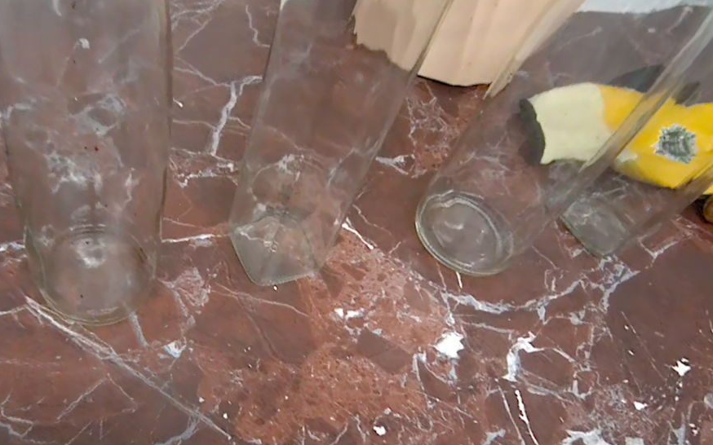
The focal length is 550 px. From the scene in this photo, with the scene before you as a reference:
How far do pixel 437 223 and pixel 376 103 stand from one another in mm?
157

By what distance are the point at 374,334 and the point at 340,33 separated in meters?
0.179

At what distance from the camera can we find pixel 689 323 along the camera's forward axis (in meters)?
0.453

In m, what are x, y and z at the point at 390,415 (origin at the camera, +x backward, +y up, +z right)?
(-0.322, -0.104, 0.017)

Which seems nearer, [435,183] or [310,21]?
[310,21]

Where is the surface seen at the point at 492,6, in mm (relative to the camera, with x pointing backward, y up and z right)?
(-479, 146, 90)

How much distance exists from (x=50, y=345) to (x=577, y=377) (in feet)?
1.058

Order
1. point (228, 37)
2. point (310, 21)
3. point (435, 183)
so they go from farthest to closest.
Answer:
1. point (228, 37)
2. point (435, 183)
3. point (310, 21)

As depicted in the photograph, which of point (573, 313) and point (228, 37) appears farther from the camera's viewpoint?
point (228, 37)

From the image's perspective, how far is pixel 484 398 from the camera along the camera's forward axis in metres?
0.353

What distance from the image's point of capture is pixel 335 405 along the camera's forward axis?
1.025 feet

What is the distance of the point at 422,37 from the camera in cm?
25.2

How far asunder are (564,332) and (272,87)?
0.254m

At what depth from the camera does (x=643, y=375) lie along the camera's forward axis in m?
0.408

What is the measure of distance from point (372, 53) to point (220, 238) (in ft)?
0.534

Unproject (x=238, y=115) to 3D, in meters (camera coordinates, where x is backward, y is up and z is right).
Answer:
(-0.436, 0.078, -0.095)

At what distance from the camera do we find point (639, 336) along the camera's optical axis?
0.429m

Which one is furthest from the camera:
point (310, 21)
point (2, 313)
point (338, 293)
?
point (338, 293)

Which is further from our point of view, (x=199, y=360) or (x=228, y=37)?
(x=228, y=37)

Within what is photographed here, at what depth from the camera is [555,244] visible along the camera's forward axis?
1.504 feet

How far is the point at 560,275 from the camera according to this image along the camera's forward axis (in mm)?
442

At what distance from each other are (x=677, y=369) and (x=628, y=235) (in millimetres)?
92

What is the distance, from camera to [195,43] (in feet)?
1.547
